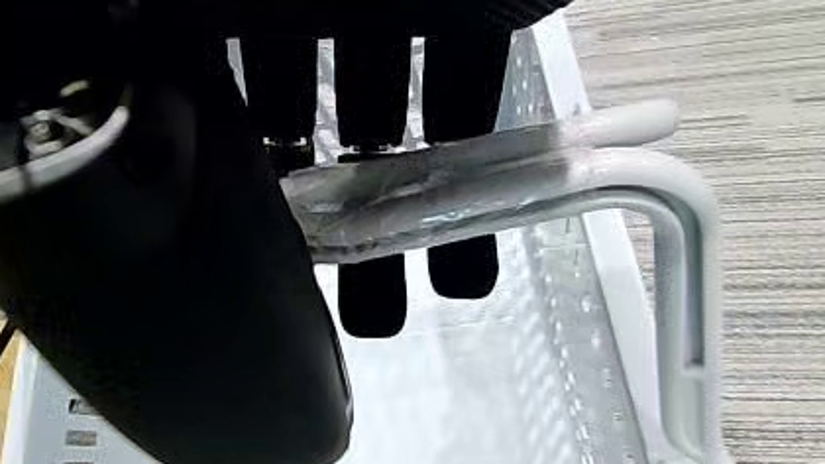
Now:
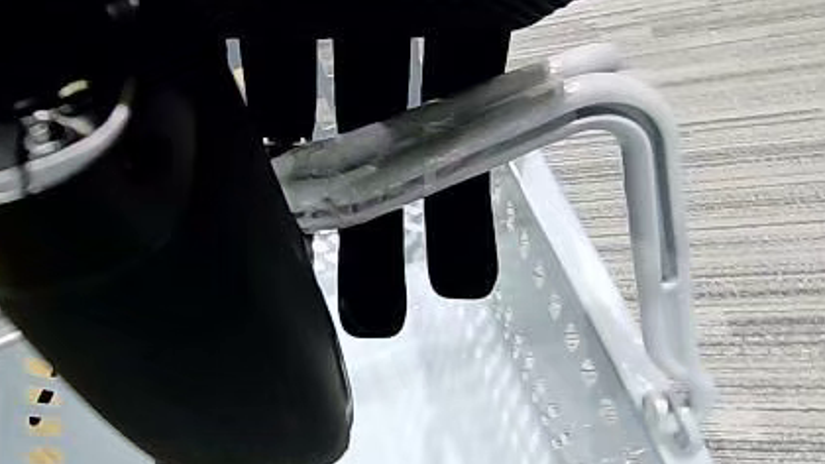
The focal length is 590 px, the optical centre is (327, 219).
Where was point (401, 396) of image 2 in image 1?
hidden
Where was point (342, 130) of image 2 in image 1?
moved
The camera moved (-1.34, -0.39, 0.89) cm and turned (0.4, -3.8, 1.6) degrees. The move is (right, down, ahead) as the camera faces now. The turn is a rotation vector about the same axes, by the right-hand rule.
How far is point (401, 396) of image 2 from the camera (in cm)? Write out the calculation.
In image 1: hidden, so can't triangulate
Depth by eye ≈ 39.8 cm
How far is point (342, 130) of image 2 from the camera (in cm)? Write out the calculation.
In image 1: it moved, so can't triangulate
Depth by eye ≈ 10.3 cm
